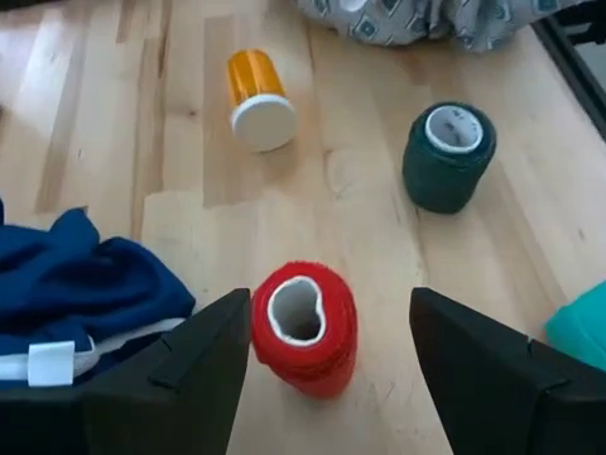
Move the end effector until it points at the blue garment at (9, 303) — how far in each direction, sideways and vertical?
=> left 5.1 in; down 1.2 in
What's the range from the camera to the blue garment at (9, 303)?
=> ~6.7 in
